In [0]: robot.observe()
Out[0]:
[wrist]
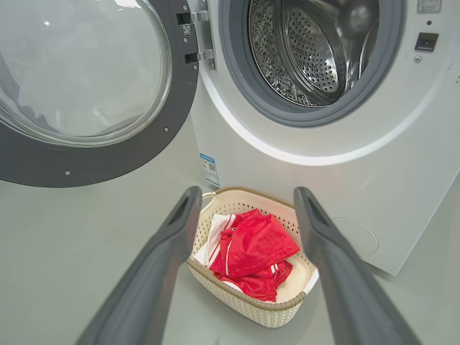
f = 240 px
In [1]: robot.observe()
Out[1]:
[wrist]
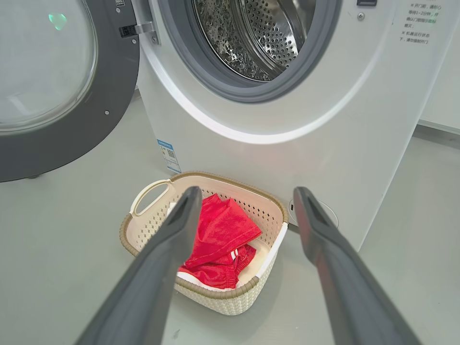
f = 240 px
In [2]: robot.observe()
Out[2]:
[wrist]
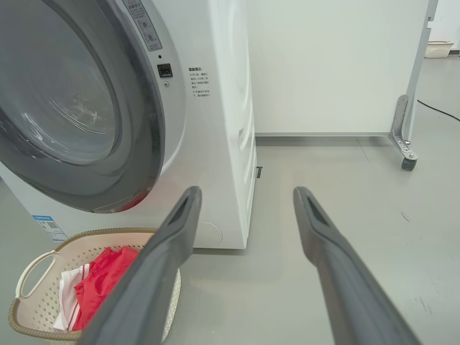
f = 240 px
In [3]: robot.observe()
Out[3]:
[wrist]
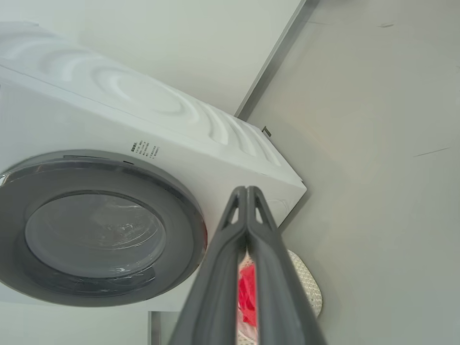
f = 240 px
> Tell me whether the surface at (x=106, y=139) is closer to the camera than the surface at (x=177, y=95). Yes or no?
Yes.
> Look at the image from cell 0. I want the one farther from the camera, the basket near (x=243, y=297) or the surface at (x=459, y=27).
The basket near (x=243, y=297), it's more distant.
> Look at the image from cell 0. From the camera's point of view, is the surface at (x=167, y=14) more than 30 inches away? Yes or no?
No.
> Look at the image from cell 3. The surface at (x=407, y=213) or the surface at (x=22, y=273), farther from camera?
The surface at (x=22, y=273) is further.
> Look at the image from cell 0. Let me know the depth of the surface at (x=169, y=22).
I'd estimate 17.4 inches.
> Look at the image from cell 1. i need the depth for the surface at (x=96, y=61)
Depth: 16.6 inches.
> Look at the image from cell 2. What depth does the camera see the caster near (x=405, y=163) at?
32.7 inches, roughly.
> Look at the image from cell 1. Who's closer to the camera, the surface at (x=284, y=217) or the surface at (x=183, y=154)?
The surface at (x=284, y=217), I think.
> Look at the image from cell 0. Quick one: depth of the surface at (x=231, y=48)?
Roughly 19.3 inches from the viewpoint.
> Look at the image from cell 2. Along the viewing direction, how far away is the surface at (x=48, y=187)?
I'd say 19.8 inches.
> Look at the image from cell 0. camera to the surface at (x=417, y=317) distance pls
Somewhere near 16.8 inches.
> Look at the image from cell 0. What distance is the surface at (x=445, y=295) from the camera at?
It's about 18.0 inches away.
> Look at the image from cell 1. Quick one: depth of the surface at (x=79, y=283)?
Roughly 19.8 inches.
